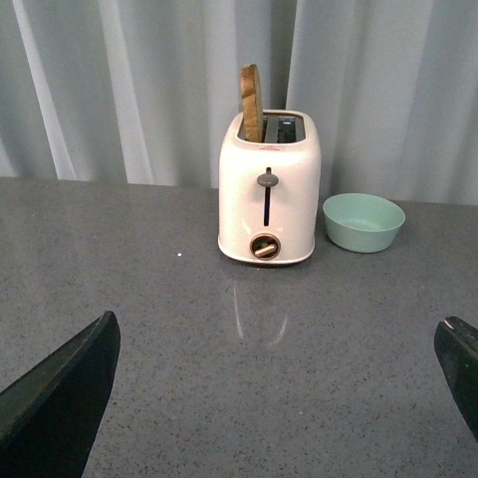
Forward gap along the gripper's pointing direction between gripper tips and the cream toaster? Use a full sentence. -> The approach-axis offset between the TCP and the cream toaster is 13.7 in.
